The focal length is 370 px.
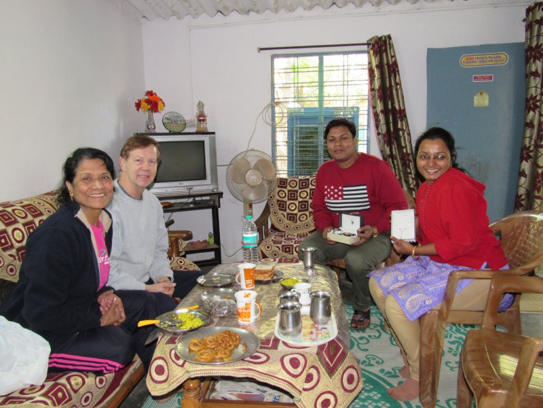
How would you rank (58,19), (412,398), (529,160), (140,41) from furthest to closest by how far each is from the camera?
(140,41) → (529,160) → (58,19) → (412,398)

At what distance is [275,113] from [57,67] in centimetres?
239

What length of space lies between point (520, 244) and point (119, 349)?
90.4 inches

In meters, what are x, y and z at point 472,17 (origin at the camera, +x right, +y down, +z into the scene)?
(2.24, -2.08, 4.18)

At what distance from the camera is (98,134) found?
3707 mm

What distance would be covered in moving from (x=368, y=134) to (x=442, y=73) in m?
1.04

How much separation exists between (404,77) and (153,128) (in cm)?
298

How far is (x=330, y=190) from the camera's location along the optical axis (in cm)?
333

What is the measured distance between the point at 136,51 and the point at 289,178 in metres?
2.45

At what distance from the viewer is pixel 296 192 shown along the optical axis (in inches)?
160

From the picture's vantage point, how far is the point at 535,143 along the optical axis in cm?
392

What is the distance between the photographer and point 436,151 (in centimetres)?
215

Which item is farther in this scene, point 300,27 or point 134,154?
point 300,27

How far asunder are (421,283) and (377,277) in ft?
1.24

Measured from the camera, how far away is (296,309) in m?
1.58

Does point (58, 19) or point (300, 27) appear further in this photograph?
point (300, 27)

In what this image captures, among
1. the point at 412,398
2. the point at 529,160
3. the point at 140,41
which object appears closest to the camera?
the point at 412,398

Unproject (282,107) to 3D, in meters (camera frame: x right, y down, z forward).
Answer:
(0.14, -1.19, 4.63)

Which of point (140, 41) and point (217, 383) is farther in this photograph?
point (140, 41)

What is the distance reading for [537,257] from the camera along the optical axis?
192cm

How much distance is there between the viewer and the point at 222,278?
2.26m

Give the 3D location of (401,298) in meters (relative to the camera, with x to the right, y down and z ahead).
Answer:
(0.71, 0.52, 2.06)

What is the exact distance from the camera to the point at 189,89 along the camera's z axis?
15.5 ft
